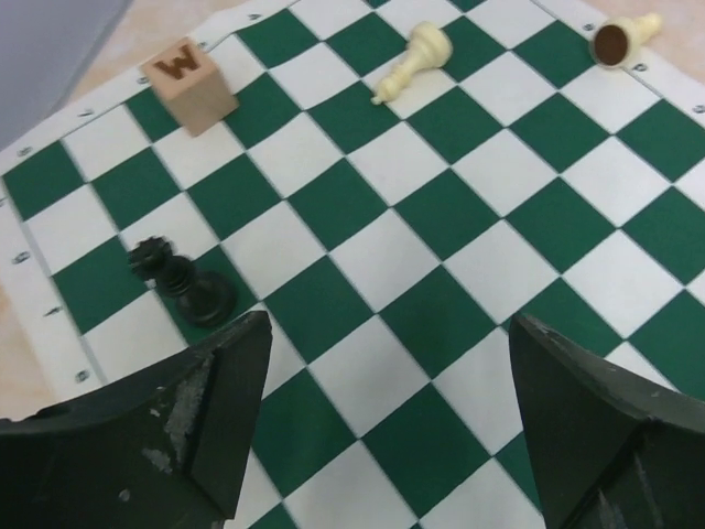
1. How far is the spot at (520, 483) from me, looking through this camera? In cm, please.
17.5 centimetres.
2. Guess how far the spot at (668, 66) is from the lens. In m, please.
0.239 metres.
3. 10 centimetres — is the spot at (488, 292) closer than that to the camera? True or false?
False.
